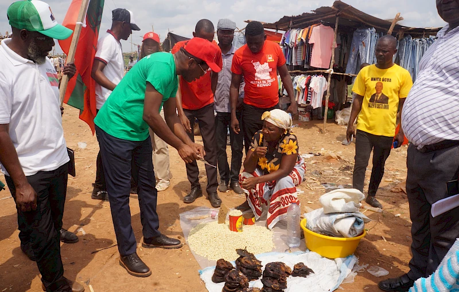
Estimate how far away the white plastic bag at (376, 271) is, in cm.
307.6
